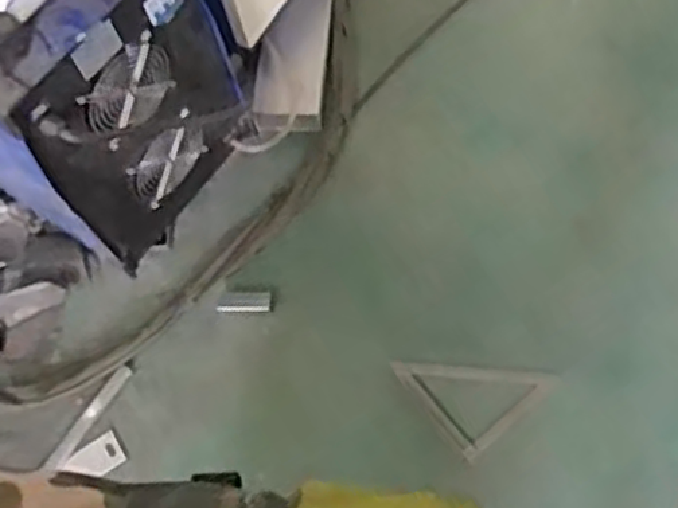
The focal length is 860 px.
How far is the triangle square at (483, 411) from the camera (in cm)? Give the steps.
Edge pixels: (397, 377), (556, 377)
Physical span ≈ 25.7 cm
Span in pixels = 556 - 397 = 159 px
Distance from the camera = focal length × physical span / span in pixels = 860 × 25.7 / 159 = 139.0 cm
